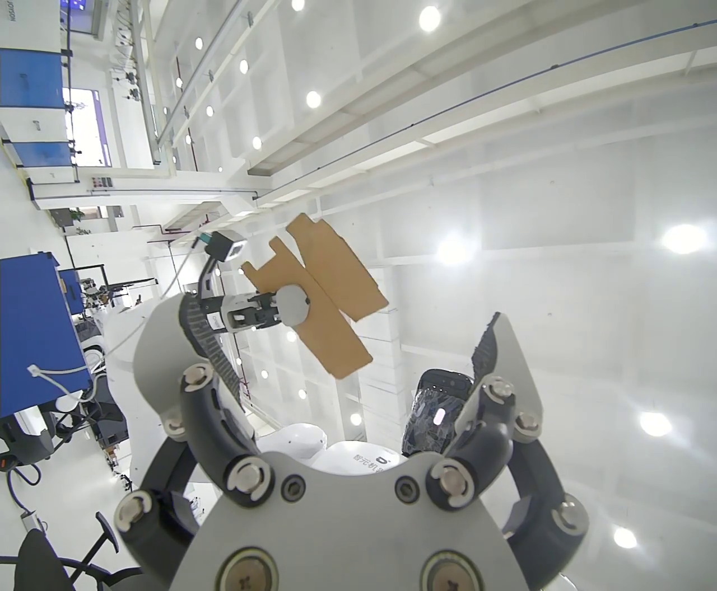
Measure how far the surface at 296,40 and the carton at pixel 330,281 are from each other. 5.71 metres
What's the length of the vector from the surface at 445,65 to the surface at 370,238? 3.19 metres
So how far away from us is the carton at pixel 330,281 in this picture? 0.37 metres
How far is it from the surface at 437,272 over to the surface at 477,173? 1.83 metres
Find the depth of the surface at 554,376. 4.21 metres
